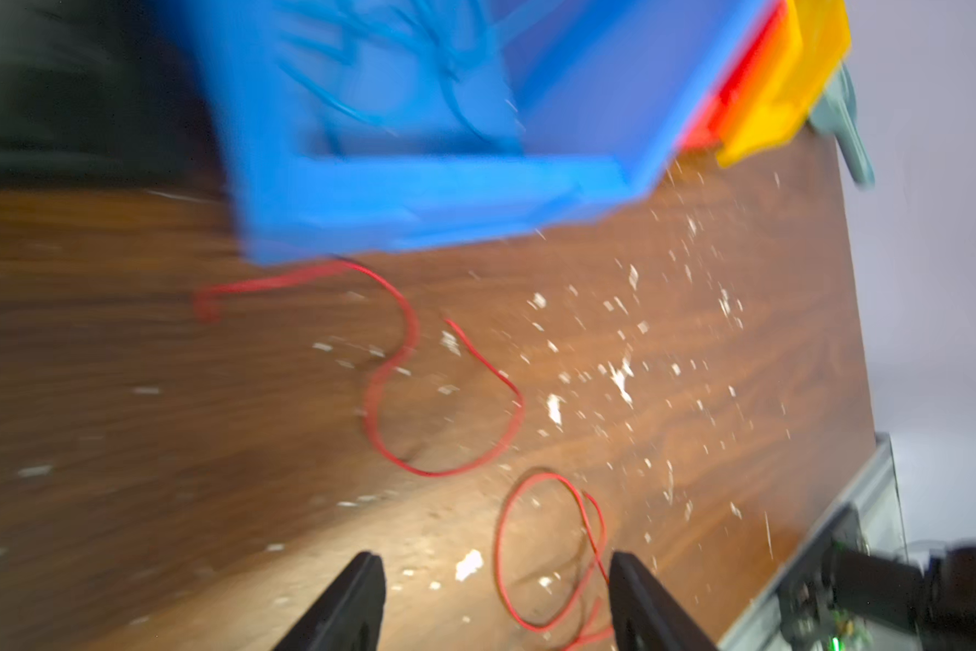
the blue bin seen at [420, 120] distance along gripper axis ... 132 millimeters
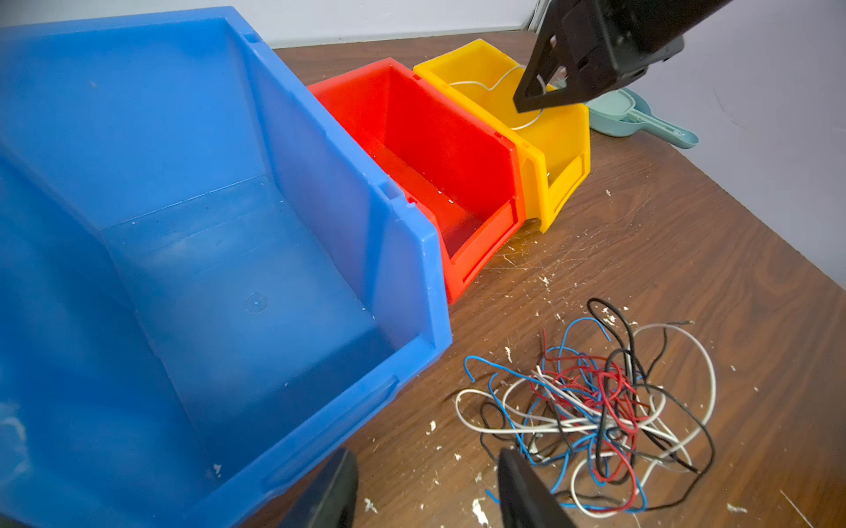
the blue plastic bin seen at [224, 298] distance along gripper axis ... 129 millimeters
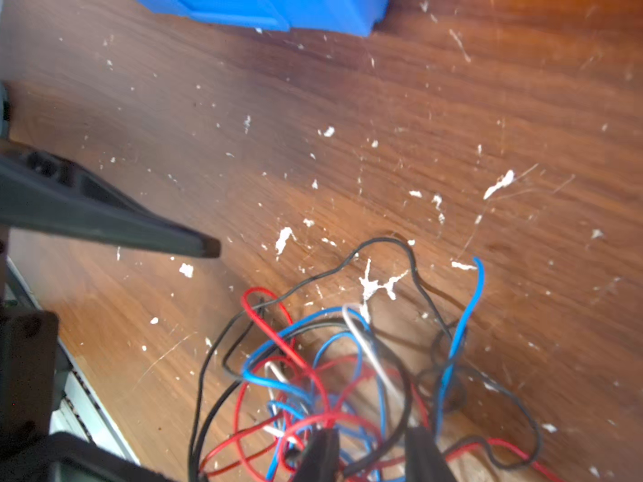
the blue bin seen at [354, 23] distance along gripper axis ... 89 millimeters
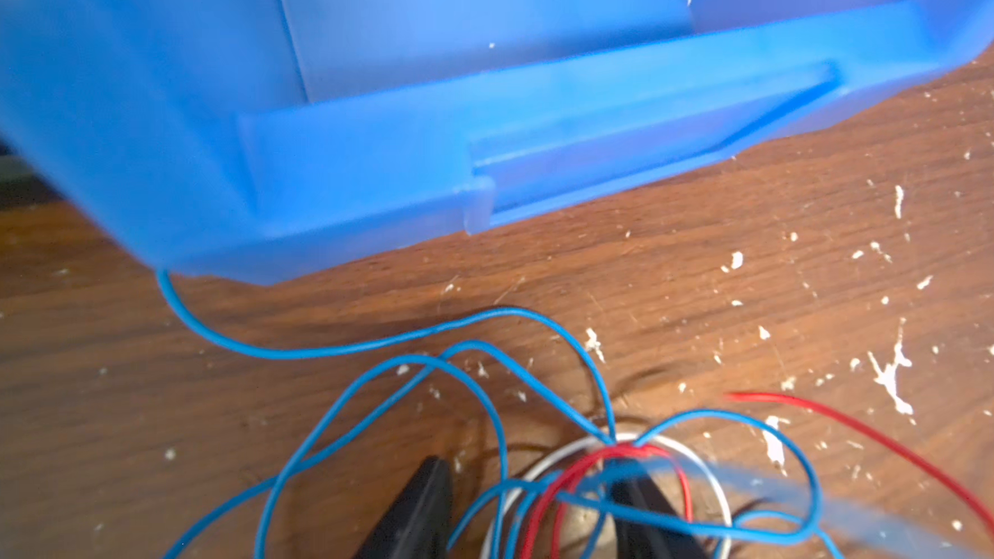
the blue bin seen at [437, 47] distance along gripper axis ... 62 millimeters
